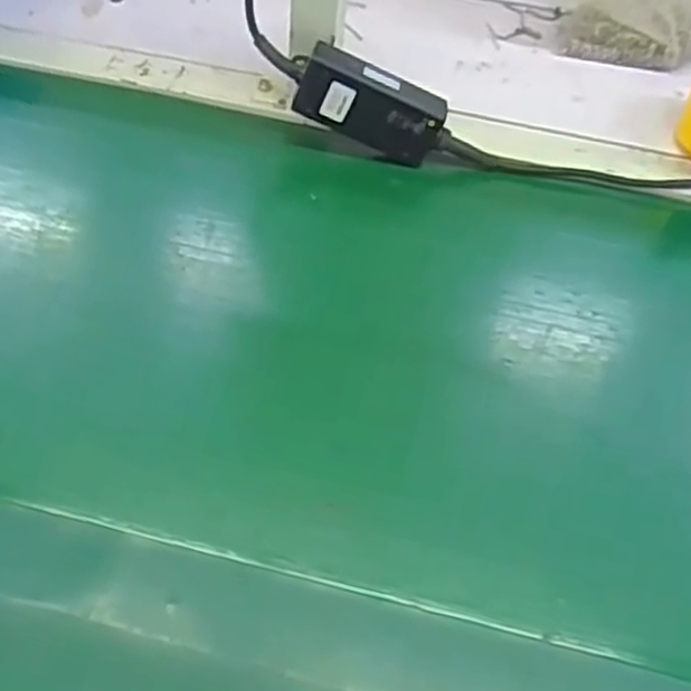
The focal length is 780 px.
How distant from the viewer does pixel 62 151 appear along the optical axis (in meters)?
0.754

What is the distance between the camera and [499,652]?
385 millimetres

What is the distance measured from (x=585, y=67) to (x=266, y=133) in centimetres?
31.6

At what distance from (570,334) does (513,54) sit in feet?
1.206

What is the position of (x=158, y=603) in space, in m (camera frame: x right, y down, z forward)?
(-0.093, 0.128, 0.380)

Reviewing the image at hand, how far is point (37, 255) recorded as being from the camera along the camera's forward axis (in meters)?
0.545

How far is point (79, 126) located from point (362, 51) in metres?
0.285

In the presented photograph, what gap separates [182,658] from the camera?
36.9cm

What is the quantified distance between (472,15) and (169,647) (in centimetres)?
70.9

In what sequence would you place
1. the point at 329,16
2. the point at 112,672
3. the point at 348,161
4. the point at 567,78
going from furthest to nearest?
the point at 567,78, the point at 348,161, the point at 329,16, the point at 112,672

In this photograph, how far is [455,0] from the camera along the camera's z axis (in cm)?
85.1

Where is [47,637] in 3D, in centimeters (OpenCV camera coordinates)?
(-14.4, 14.1, 36.5)

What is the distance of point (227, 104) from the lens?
0.689 meters

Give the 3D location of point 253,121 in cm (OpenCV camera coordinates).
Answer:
(-8.4, -20.2, 71.4)

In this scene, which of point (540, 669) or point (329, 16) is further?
point (329, 16)

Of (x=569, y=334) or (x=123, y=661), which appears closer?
(x=123, y=661)

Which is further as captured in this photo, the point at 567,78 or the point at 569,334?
the point at 567,78

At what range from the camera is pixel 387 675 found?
1.216 feet

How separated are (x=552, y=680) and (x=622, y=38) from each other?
0.632 meters

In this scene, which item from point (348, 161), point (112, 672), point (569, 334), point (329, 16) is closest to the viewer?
point (112, 672)

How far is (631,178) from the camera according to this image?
662 millimetres

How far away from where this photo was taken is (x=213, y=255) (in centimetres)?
72.2

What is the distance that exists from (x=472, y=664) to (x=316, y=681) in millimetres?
77
